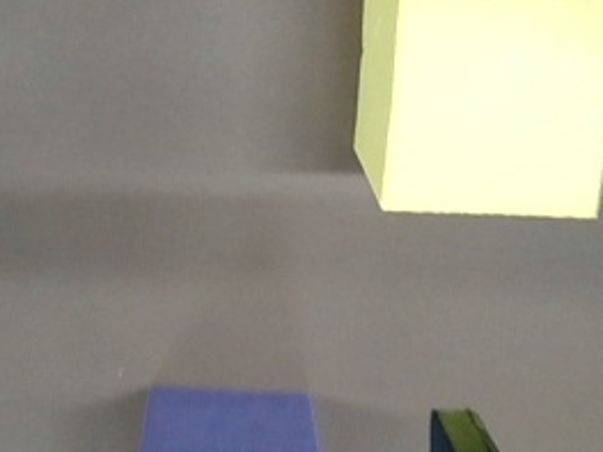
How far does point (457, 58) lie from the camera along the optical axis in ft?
0.781

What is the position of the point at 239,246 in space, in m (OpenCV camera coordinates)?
(-0.022, 0.007, 0.318)

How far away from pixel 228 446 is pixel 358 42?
14.2cm

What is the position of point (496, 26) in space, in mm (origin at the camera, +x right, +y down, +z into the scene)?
(52, -53, 236)

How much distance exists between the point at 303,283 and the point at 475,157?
0.098m

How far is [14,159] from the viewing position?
30.0 centimetres

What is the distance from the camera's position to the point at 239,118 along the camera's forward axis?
30.0cm

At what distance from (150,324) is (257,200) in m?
0.062

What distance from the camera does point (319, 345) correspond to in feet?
1.099

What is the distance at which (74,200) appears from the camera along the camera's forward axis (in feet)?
1.006

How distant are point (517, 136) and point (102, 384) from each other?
0.179 meters

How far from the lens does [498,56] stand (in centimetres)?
23.9

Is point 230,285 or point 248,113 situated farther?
point 230,285

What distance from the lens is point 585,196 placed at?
0.839 feet

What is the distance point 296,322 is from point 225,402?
0.039 metres

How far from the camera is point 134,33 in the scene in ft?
0.942

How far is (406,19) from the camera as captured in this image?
0.233 metres

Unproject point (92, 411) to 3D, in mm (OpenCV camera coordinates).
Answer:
(-79, 69, 338)

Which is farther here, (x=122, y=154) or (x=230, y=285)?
(x=230, y=285)

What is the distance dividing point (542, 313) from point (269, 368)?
101 mm
